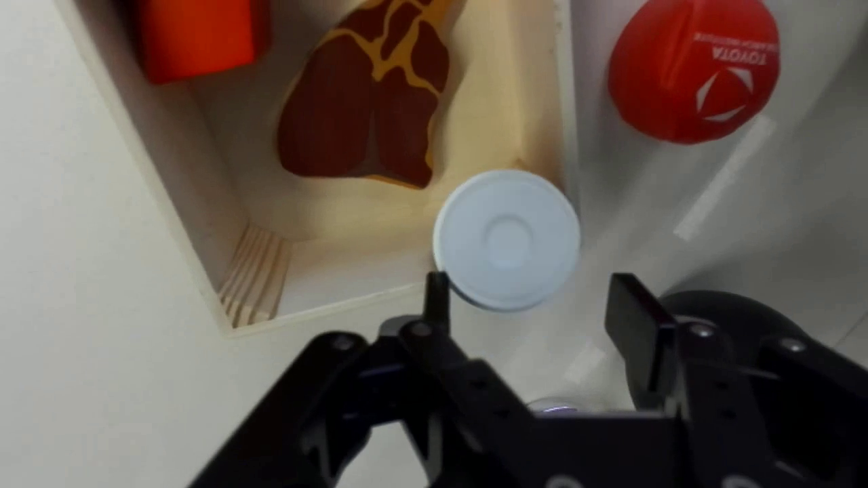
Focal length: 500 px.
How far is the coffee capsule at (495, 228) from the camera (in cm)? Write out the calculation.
True span ≈ 4.7 cm
Endpoints: (458, 187), (554, 293)
Span in pixels = √((554 − 458)² + (293 − 187)²) = 143 px
Depth = focal length × true span / span in pixels = 500 × 4.7 / 143 = 16.4 cm
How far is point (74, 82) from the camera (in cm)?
18.7
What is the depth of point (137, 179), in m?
0.207
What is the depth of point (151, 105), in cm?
15.6
